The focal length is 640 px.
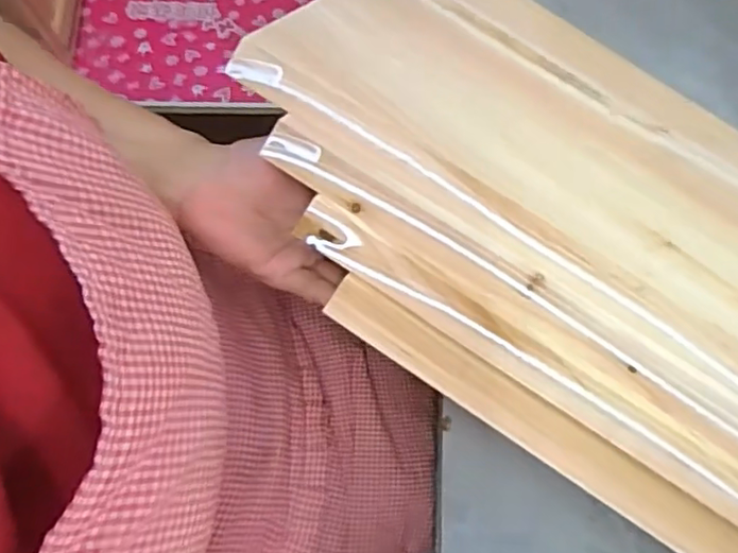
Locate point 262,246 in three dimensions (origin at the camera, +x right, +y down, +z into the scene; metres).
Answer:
(-0.066, -0.020, 0.414)

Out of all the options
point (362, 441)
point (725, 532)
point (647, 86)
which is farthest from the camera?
point (362, 441)

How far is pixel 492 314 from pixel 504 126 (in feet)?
0.417

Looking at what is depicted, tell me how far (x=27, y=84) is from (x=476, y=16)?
0.324 m

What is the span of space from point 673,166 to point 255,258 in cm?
28.2

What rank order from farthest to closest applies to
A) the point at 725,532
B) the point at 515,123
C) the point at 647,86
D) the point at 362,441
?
the point at 362,441
the point at 647,86
the point at 515,123
the point at 725,532

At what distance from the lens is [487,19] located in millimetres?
463

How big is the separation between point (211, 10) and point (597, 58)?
591 mm

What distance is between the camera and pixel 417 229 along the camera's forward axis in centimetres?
37.5

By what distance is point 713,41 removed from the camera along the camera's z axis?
520mm

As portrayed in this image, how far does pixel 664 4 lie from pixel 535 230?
322 mm

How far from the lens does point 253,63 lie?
1.302 ft

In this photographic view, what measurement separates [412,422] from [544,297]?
0.754 feet

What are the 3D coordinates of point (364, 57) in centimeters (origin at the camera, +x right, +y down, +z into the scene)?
(-0.2, -14.8, 42.5)

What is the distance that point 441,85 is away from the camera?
0.418m

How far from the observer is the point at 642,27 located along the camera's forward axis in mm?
525

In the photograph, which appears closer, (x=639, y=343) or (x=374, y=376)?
(x=639, y=343)

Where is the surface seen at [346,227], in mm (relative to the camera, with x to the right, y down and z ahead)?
(-12, -30, 381)

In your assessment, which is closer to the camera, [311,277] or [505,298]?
[505,298]

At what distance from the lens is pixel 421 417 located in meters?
0.555

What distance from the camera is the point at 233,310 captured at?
1.577 feet

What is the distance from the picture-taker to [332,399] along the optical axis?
1.740 ft

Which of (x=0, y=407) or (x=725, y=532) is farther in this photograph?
(x=725, y=532)
